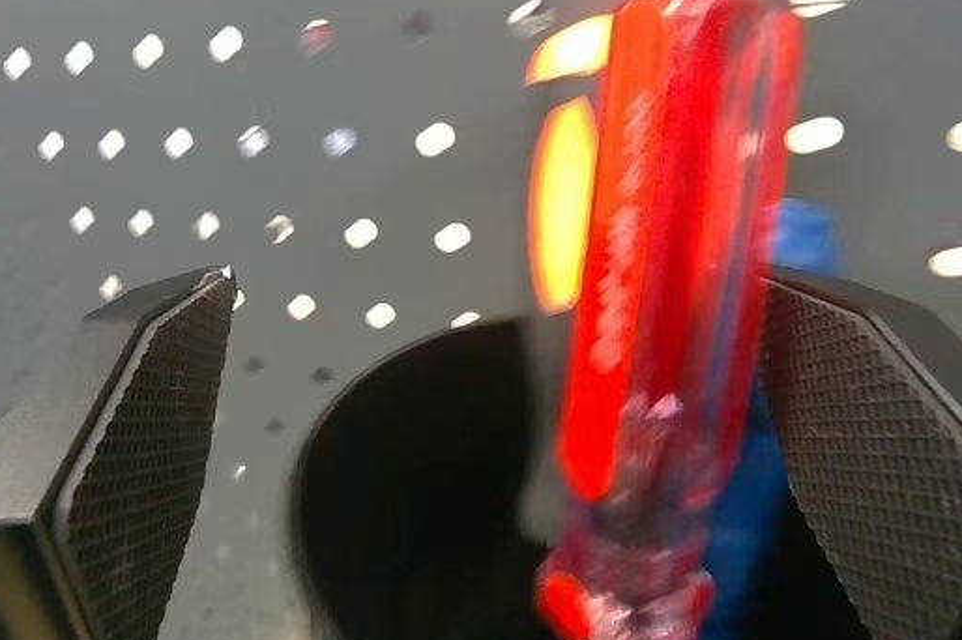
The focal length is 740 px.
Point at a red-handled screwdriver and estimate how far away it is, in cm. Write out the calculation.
Location: (663, 311)
Edge pixels: (574, 316), (759, 342)
Apparent size = sqrt((759 - 574)^2 + (342 - 316)^2) = 187 px
True size: about 2.2 cm
Distance = focal length * true size / apparent size = 740 * 2.2 / 187 = 8.7 cm
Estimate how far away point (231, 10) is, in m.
0.154
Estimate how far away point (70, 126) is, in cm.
18.5
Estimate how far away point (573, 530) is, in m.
0.097
